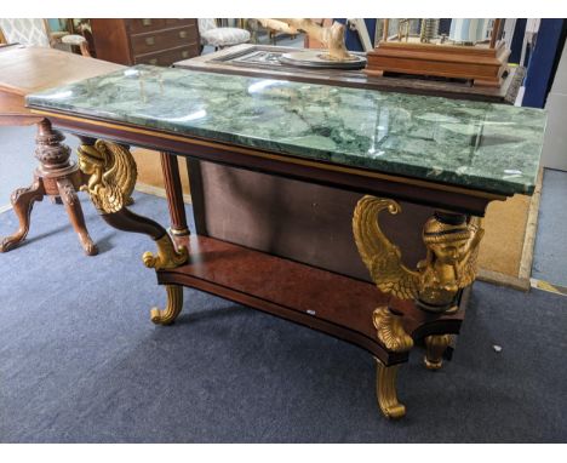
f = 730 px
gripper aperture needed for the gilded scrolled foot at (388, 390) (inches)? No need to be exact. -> about 2 inches
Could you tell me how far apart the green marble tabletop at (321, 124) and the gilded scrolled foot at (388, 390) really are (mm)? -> about 828 millimeters
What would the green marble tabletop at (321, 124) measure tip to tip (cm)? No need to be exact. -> about 127 centimeters
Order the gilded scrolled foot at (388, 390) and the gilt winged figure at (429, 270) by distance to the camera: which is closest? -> the gilt winged figure
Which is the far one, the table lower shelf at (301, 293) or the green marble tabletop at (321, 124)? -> the table lower shelf
